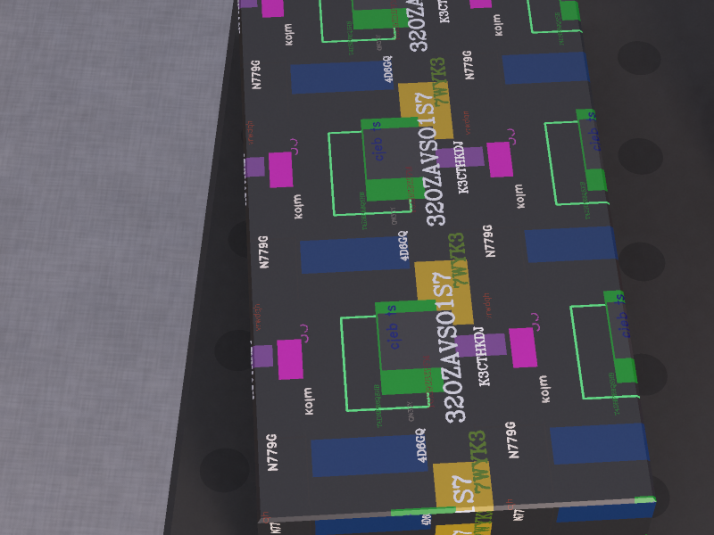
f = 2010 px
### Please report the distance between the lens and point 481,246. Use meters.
0.481 m.

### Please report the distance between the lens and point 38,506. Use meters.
1.355 m.

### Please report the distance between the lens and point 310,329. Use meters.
0.468 m.

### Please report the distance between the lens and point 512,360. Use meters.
0.464 m.

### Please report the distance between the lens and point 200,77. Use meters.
1.557 m.

